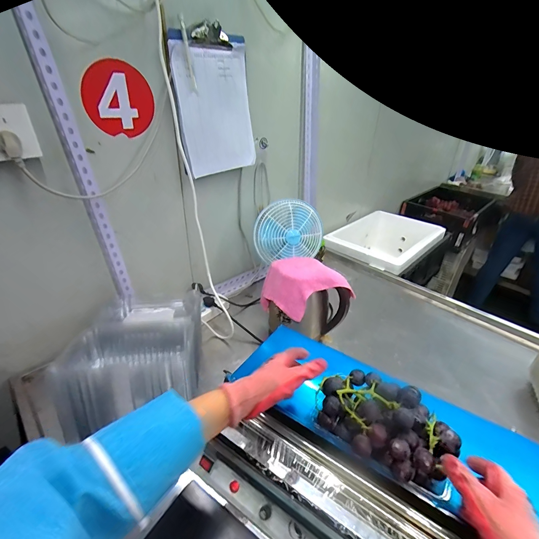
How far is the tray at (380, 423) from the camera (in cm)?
40.4
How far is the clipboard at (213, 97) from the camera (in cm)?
73.6
